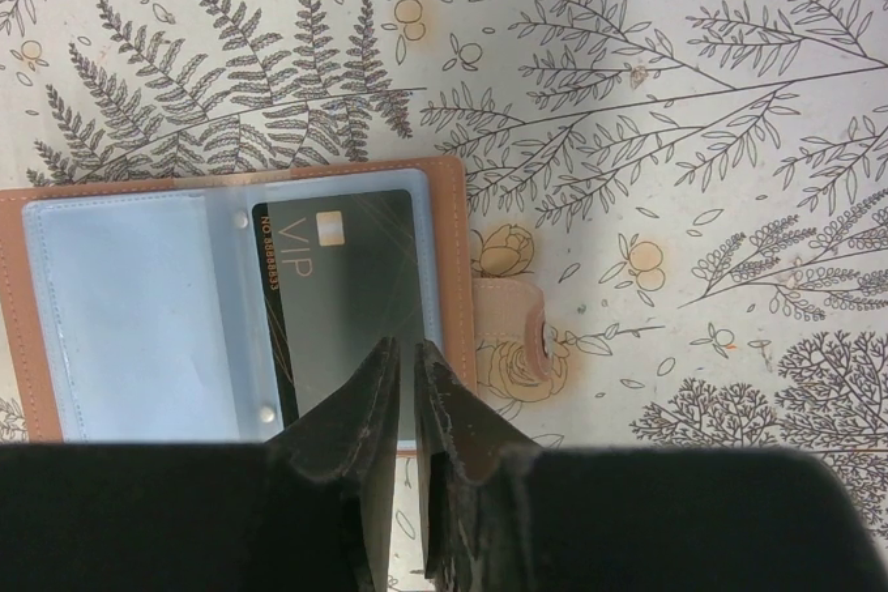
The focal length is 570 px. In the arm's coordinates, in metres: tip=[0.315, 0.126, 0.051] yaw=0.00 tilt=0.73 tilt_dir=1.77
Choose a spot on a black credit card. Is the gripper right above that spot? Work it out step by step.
Black credit card: pixel (336, 239)
Where the gripper would land: (427, 321)
Gap right in the image ≈ -0.030 m
Gap up in the image ≈ 0.027 m
Image right, in the arm's axes = (cos(yaw), sin(yaw)) = (cos(0.00), sin(0.00)) = (1.000, 0.000)
Image up, in the arm's axes = (-sin(yaw), cos(yaw)) = (0.000, 1.000)
Move = gap right × image right + gap up × image up = -0.030 × (1.000, 0.000) + 0.027 × (0.000, 1.000) = (-0.030, 0.027) m
New position = tip + move = (0.315, 0.126) + (-0.030, 0.027) = (0.285, 0.153) m
Length of the move = √((-0.030)² + 0.027²) = 0.040 m
Lined up (within 0.02 m)? 0.040 ≥ 0.02, so no
